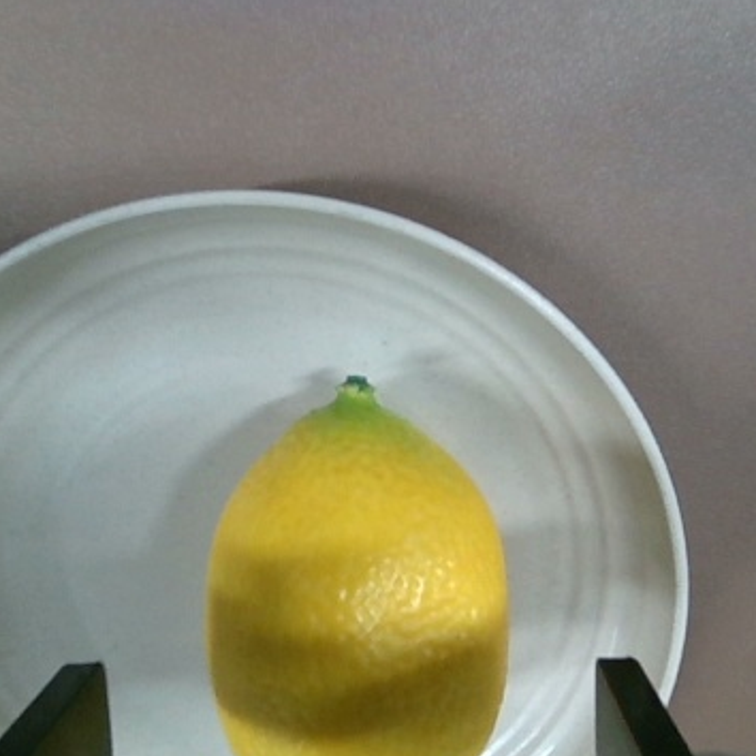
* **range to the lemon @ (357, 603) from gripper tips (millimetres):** 23
